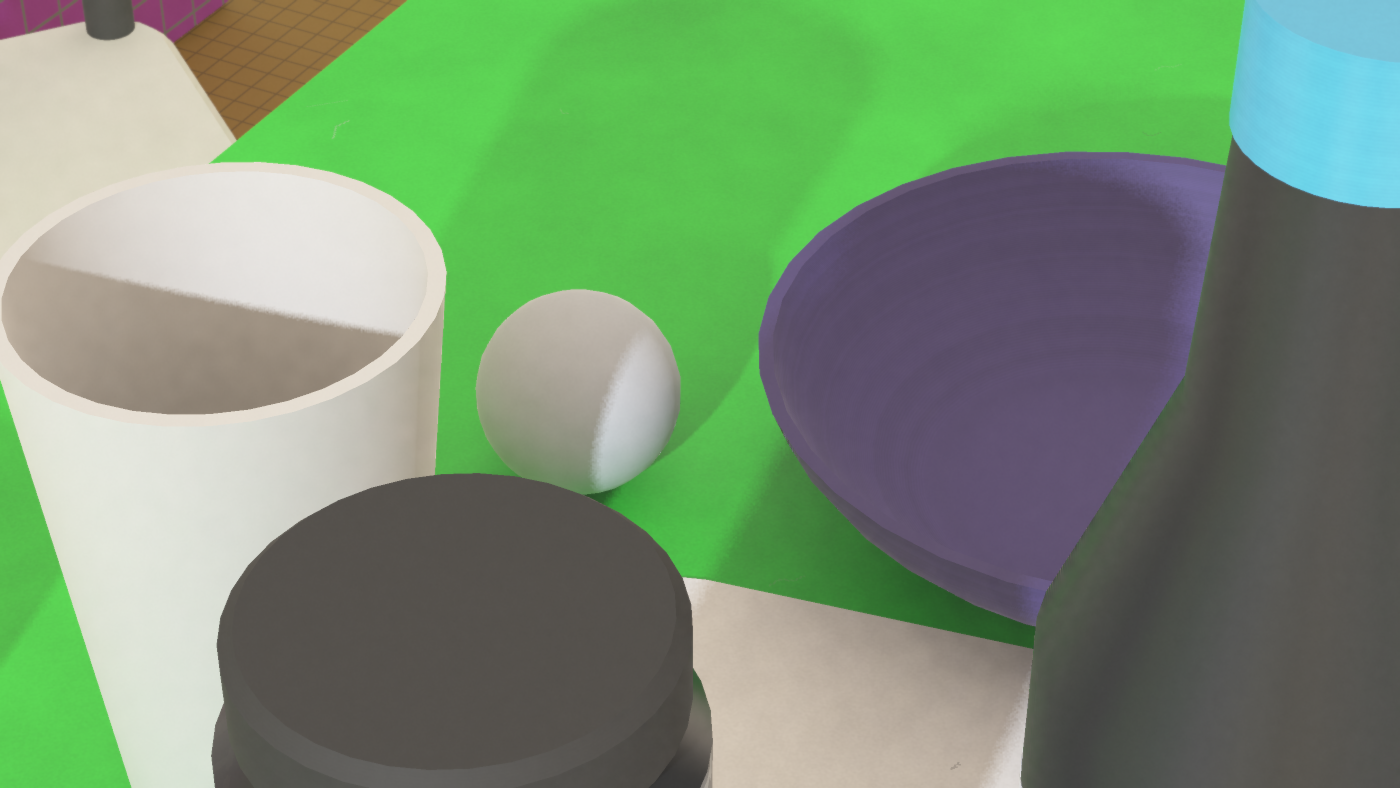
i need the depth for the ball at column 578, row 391 556 mm
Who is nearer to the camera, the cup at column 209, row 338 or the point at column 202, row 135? the cup at column 209, row 338
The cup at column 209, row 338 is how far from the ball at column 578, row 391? 90 mm
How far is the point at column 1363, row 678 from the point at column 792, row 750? 222 mm
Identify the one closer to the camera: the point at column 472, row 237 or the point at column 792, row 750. the point at column 792, row 750
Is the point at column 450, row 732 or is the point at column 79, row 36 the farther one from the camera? the point at column 79, row 36
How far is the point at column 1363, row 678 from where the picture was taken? 311 mm
